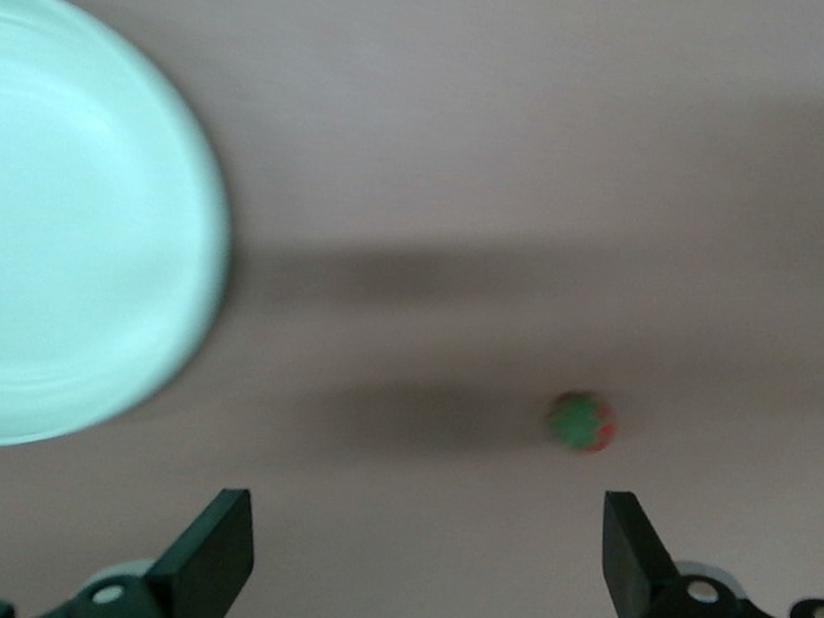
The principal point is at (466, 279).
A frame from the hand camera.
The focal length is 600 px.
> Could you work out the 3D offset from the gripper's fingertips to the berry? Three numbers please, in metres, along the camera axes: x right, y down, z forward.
(0.071, 0.012, 0.145)
